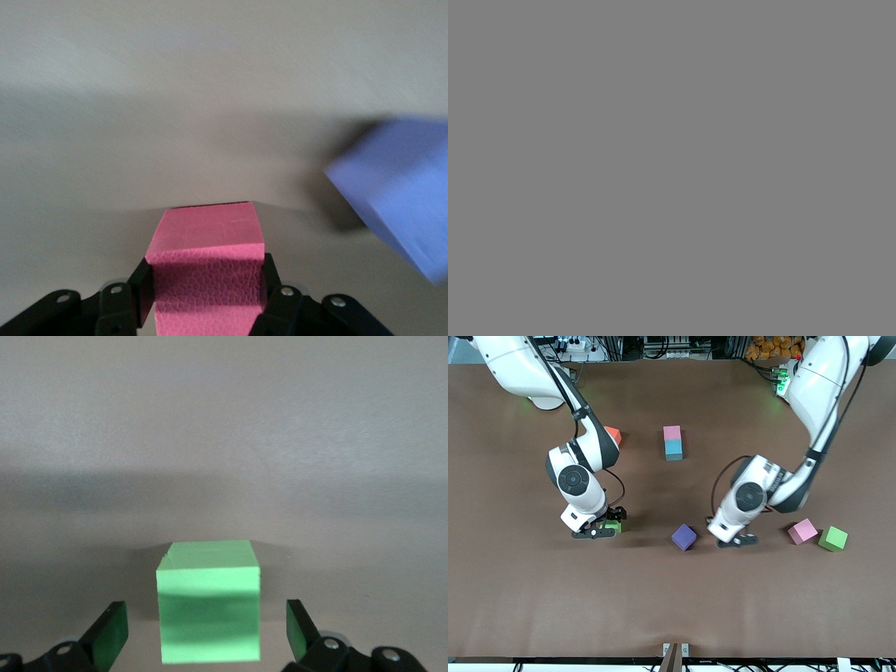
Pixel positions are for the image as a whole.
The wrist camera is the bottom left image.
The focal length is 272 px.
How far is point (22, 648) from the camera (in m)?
0.231
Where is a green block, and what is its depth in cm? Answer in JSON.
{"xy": [208, 608], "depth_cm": 15.8}
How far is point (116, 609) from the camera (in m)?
0.136
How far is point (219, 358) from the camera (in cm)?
19.8
